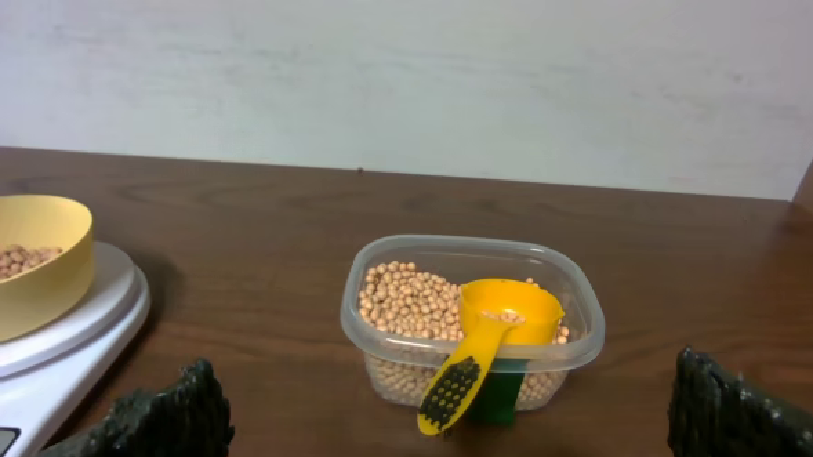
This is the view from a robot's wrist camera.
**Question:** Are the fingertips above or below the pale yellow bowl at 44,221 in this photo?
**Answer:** Below.

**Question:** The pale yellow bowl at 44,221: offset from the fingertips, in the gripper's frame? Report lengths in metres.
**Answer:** 0.274 metres left, 0.041 metres down and 0.214 metres forward.

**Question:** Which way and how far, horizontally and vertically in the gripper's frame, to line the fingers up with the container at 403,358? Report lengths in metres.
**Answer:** 0.019 metres left and 0.081 metres down.

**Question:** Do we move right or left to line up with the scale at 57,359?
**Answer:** Left.

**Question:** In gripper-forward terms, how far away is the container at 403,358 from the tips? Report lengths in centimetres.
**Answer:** ~11.9 centimetres.

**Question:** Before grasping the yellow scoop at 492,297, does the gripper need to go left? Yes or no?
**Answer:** No.

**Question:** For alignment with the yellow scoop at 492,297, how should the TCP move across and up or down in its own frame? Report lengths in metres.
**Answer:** 0.036 metres right and 0.090 metres down.

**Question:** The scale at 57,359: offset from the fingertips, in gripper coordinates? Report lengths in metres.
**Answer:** 0.229 metres left, 0.101 metres down and 0.140 metres forward.

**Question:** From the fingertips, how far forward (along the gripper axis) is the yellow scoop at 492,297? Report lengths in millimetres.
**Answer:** ~197 millimetres.

